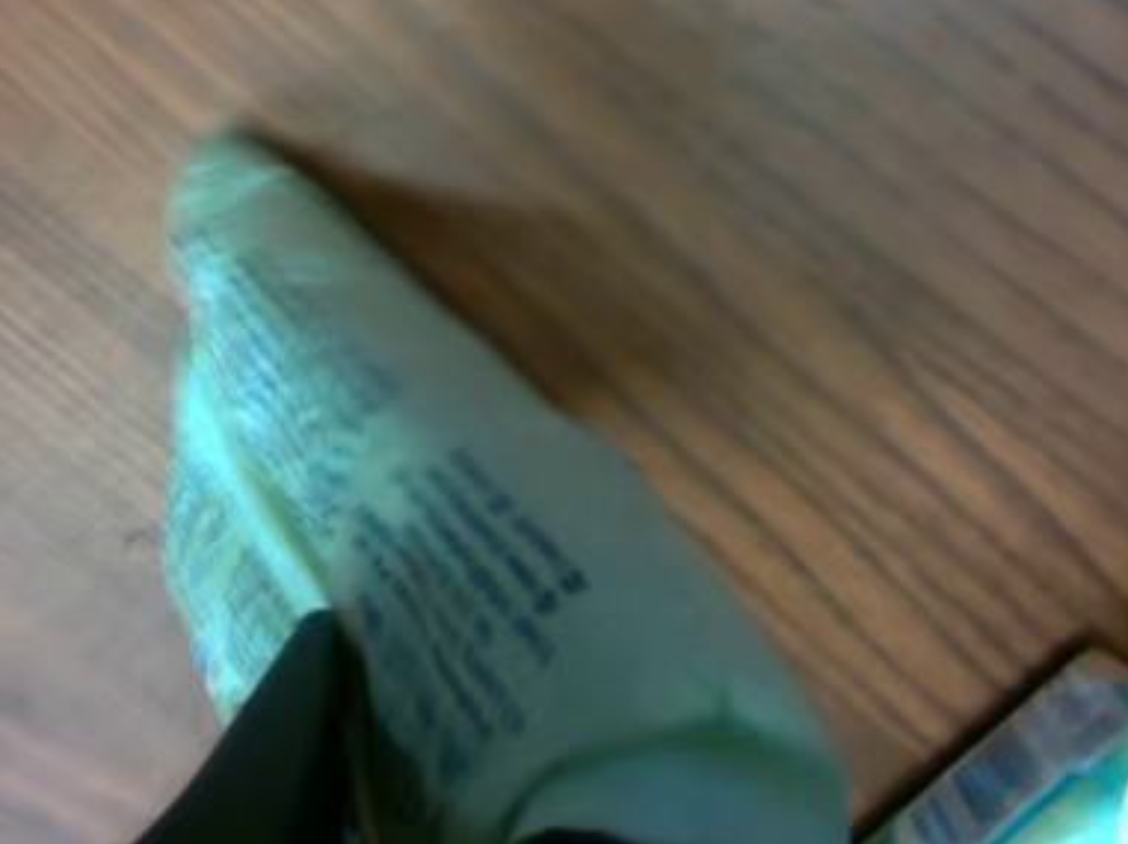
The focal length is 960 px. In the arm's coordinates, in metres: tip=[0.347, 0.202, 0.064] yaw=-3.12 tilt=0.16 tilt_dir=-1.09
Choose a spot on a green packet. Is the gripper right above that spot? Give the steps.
Green packet: pixel (1096, 774)
Going straight down, the gripper lands at: (497, 397)
Error right in the image ~ 0.094 m
Error up in the image ~ -0.049 m
Image right, in the arm's axes = (cos(yaw), sin(yaw)) = (cos(-3.12), sin(-3.12)) = (-1.000, -0.022)
Image up, in the arm's axes = (-sin(yaw), cos(yaw)) = (0.022, -1.000)
Move = error right * image right + error up * image up = 0.094 * (-1.000, -0.022) + (-0.049) * (0.022, -1.000) = (-0.095, 0.047) m
New position = tip + move = (0.347, 0.202) + (-0.095, 0.047) = (0.252, 0.249) m
Distance to move = sqrt((-0.095)**2 + 0.047**2) = 0.106 m
Lined up (within 0.02 m)? 0.106 >= 0.02, so no
